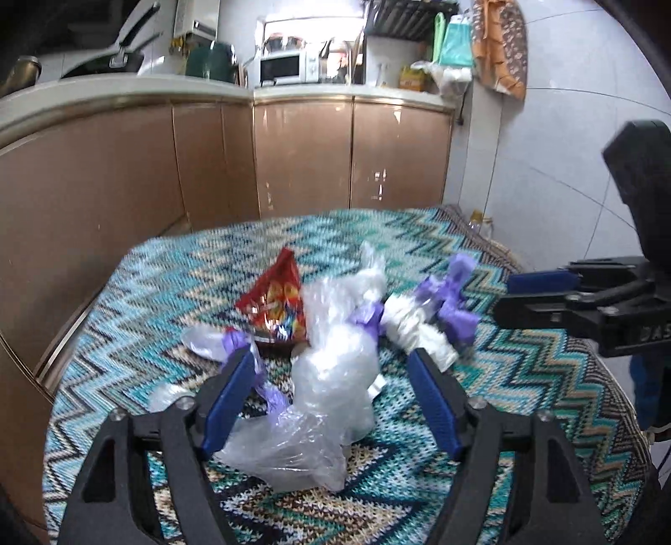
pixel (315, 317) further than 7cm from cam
yes

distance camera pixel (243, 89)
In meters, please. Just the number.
0.777

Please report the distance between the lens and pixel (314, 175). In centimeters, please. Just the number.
111.5

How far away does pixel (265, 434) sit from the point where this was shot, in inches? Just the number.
4.2

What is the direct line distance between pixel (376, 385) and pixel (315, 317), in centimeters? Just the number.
7.1

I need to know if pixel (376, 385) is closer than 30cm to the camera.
yes

